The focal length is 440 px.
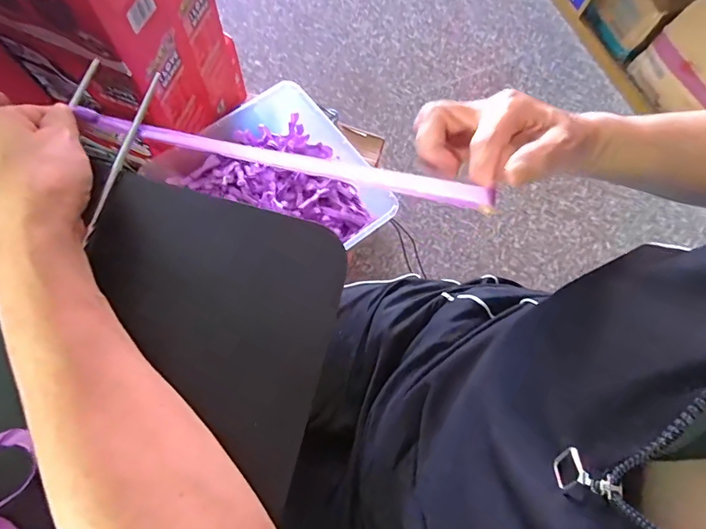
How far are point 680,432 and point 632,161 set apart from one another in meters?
0.249

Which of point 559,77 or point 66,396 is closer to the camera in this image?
point 66,396

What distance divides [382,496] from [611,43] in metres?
1.543

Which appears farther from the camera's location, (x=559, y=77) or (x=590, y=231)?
(x=559, y=77)

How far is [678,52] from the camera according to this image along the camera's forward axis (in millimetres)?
1167

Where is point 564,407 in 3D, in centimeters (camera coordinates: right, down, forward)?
(11.2, 7.6, 23.4)

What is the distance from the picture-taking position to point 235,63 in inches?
37.94

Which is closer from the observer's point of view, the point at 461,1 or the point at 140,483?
the point at 140,483

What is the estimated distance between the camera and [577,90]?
1.314m

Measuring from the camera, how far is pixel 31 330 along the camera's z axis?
0.204m

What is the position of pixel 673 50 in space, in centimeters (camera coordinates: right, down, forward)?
(85.5, -57.0, 117.5)

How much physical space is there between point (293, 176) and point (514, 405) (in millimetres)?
548

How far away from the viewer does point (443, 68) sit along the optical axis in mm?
1296

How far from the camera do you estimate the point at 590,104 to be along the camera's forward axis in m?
1.295

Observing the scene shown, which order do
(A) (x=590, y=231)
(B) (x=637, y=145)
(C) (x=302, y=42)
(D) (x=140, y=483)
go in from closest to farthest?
(D) (x=140, y=483)
(B) (x=637, y=145)
(A) (x=590, y=231)
(C) (x=302, y=42)

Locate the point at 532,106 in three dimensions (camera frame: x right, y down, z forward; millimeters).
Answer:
(113, -99, 278)

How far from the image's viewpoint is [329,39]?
1.291 m

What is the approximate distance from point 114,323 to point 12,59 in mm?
596

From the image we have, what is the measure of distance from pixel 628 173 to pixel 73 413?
39.8 cm

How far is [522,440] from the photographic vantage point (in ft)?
0.781

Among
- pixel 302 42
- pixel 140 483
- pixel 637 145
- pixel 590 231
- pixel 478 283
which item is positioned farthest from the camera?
pixel 302 42

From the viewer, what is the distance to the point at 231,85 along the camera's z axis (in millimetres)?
874

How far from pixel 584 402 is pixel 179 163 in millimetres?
699
